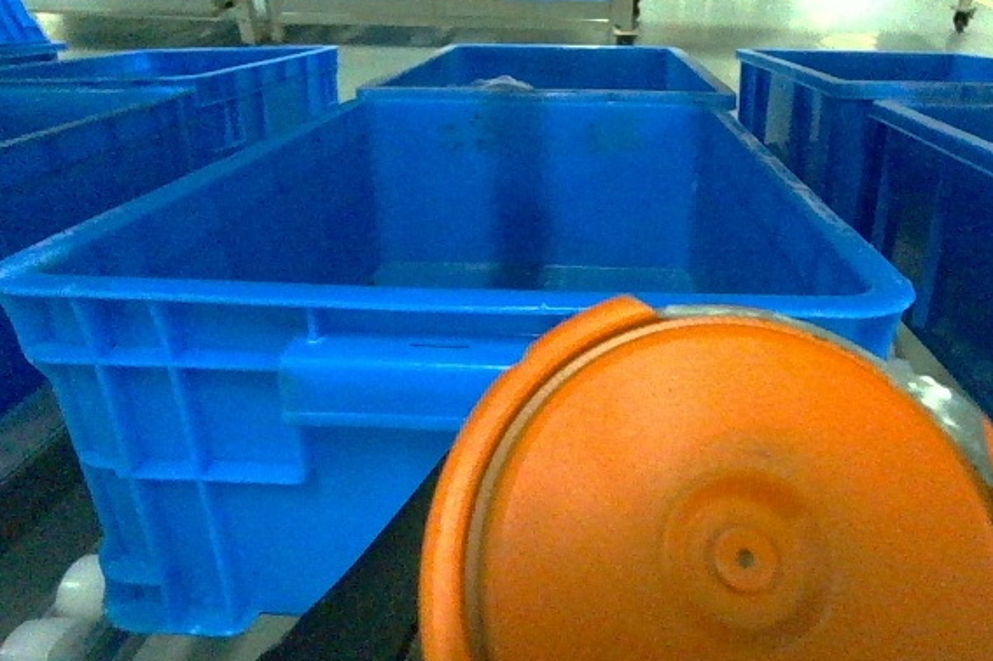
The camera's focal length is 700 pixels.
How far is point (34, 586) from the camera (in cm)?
33.9
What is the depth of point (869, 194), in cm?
66.5
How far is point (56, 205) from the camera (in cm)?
47.2
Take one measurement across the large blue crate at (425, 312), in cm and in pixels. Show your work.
Real size ≈ 37.2 cm
Opposite edges: (83, 465), (771, 159)
Size in pixels = √((771 − 83)² + (465 − 159)²) = 753 px
